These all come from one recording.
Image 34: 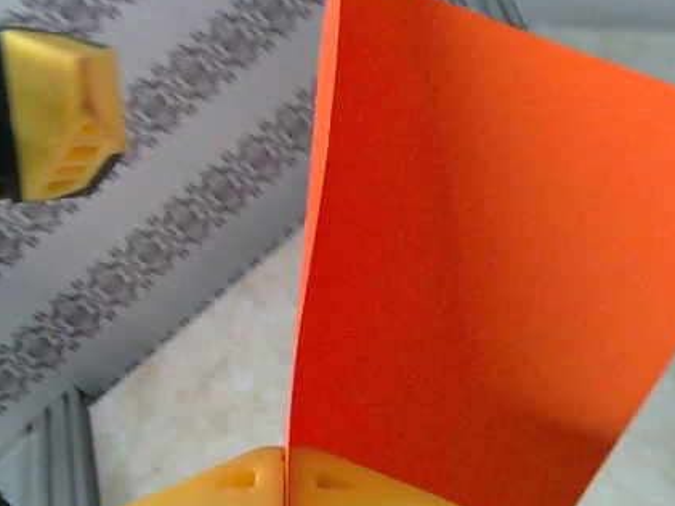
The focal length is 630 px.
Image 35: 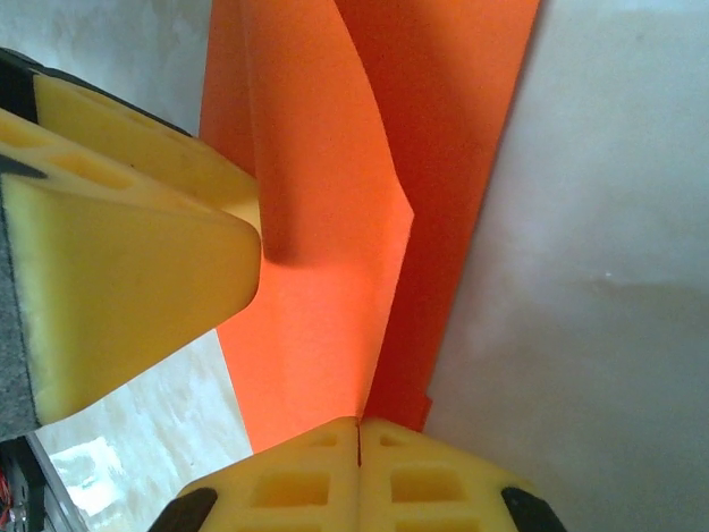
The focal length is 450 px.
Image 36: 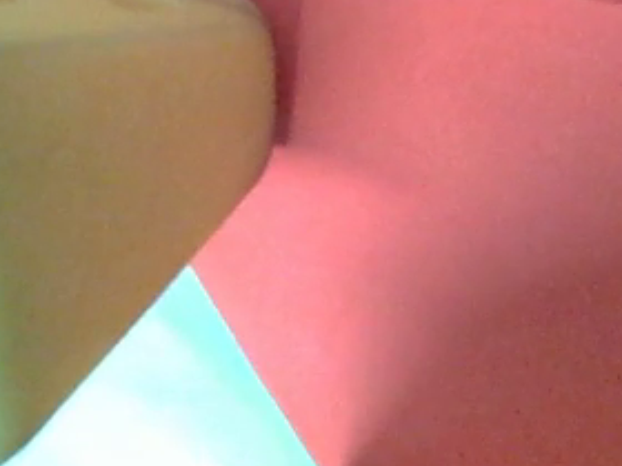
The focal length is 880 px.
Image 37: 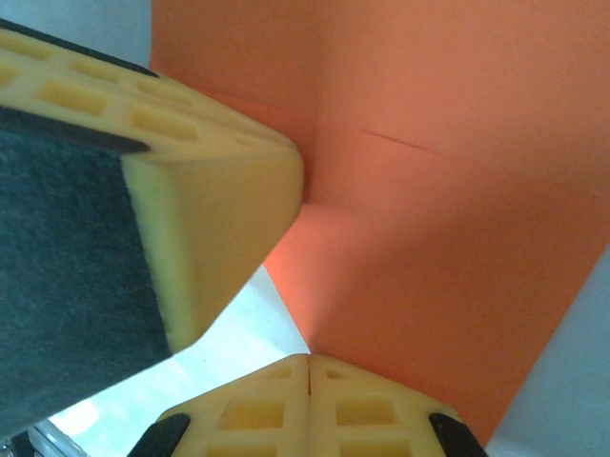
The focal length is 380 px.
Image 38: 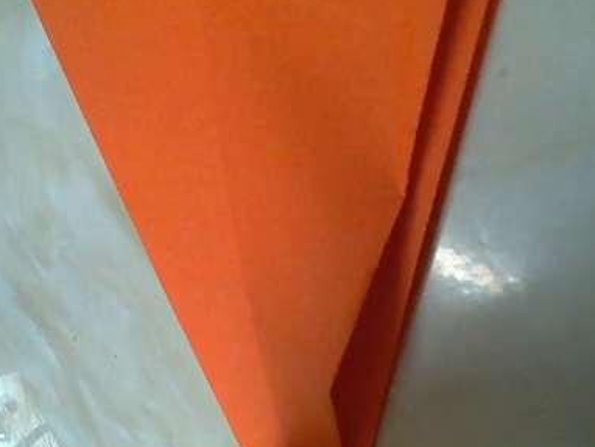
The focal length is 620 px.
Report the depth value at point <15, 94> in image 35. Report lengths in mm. roughly 103 mm
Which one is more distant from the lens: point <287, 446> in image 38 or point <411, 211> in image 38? point <287, 446> in image 38
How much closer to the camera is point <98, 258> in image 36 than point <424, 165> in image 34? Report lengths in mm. 46 mm
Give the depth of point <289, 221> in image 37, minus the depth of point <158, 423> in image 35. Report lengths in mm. -102 mm
